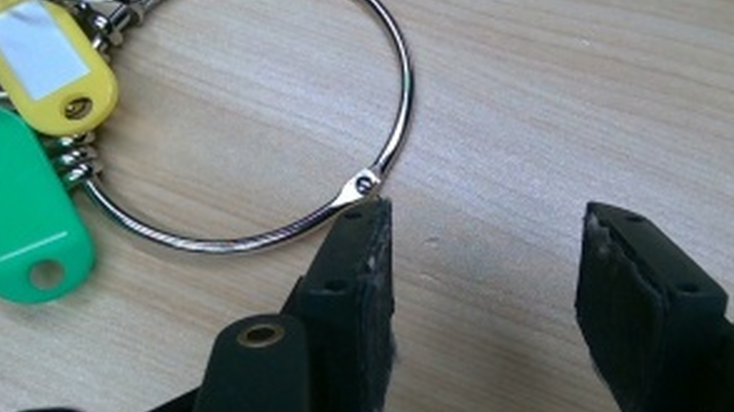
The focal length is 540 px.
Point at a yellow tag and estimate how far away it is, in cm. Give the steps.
Pixel: (31, 43)
Edge pixels: (3, 85), (78, 31)
Size in pixels = sqrt((78 - 3)^2 + (85 - 31)^2) = 92 px
Real size ≈ 2.1 cm
Depth = focal length * real size / size in pixels = 540 * 2.1 / 92 = 12.3 cm
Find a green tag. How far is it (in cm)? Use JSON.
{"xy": [6, 201], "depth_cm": 11.9}
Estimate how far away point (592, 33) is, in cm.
15.3
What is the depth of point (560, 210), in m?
0.138
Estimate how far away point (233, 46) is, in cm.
14.6
